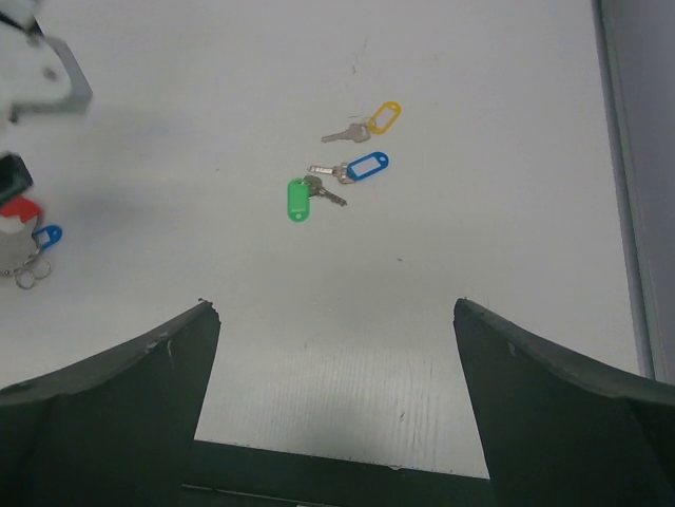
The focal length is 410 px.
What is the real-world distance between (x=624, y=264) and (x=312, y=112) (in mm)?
357

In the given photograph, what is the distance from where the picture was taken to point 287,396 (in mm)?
355

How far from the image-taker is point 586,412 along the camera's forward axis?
0.069m

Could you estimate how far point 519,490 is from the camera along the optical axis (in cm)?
9.6

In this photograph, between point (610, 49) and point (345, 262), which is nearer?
point (345, 262)

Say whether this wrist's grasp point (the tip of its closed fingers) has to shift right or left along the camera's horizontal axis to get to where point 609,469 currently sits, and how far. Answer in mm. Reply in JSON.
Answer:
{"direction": "right", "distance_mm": 44}

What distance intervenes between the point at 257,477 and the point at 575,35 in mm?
602

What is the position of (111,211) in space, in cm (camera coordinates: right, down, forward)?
(-23.0, -4.8, 41.3)

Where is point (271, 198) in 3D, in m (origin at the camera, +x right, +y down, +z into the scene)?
(-0.068, -0.062, 0.420)

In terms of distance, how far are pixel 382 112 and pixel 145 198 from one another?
270mm

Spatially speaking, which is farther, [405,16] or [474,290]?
[405,16]

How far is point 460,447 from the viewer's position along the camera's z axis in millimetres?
342

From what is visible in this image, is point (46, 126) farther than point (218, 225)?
Yes

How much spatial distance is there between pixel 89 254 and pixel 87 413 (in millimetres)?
383

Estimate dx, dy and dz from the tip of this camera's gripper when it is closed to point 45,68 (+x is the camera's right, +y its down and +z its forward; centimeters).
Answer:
(-15.6, -12.0, 7.0)

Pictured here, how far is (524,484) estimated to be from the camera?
0.093m

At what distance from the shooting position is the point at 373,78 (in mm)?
476

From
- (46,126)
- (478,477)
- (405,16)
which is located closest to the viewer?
(478,477)

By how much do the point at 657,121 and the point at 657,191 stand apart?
80mm

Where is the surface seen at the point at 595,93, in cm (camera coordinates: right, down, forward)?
(29.6, -19.1, 47.0)

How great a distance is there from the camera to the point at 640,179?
446 mm

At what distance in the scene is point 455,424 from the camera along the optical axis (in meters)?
0.348

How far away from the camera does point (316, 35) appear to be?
499mm

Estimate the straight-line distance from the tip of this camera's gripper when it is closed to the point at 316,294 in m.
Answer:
0.238

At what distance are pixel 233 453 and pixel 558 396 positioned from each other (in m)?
0.323

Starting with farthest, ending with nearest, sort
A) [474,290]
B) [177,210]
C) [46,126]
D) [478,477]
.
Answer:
[46,126] > [177,210] > [474,290] > [478,477]

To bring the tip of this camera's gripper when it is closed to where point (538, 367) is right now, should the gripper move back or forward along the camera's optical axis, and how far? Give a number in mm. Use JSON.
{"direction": "back", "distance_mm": 63}
